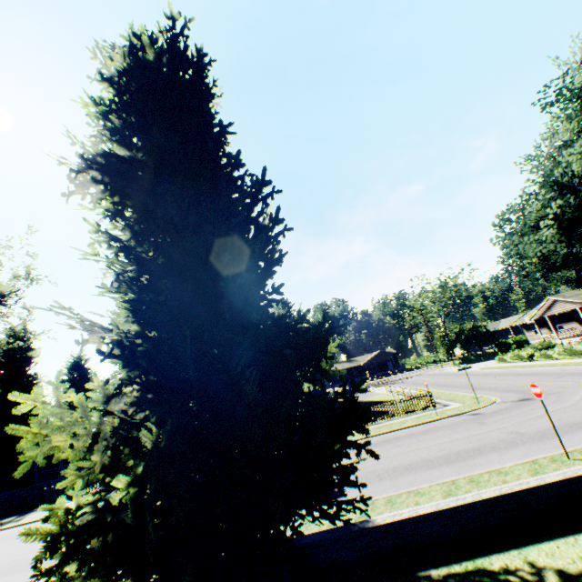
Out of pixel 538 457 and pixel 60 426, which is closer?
pixel 60 426

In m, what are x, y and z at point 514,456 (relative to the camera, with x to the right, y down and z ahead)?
(7.95, 5.91, 10.36)

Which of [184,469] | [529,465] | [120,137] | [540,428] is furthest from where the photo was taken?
[540,428]

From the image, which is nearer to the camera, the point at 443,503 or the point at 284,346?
the point at 284,346

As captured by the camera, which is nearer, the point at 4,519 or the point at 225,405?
the point at 225,405

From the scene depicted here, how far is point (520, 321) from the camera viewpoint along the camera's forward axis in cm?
5003

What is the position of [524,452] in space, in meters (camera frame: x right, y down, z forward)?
(8.43, 5.83, 10.52)

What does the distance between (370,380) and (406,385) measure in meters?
26.3

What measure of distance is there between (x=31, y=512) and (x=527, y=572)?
29733 mm

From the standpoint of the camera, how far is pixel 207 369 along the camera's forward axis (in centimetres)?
712

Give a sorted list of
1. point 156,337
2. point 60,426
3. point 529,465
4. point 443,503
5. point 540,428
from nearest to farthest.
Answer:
point 60,426, point 156,337, point 443,503, point 529,465, point 540,428

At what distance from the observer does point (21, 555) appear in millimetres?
13086

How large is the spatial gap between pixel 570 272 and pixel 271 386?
31.7 meters

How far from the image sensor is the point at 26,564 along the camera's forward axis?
39.0ft

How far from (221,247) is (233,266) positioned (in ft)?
1.61

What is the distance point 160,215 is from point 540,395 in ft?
40.7

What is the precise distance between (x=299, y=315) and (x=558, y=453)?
983cm

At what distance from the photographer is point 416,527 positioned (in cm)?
675

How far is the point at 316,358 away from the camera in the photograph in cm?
577

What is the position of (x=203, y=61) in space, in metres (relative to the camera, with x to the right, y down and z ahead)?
(-2.66, -6.95, 8.81)

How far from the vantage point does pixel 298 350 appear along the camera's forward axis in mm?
6023

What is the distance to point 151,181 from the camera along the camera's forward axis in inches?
271

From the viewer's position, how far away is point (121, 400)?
565 centimetres
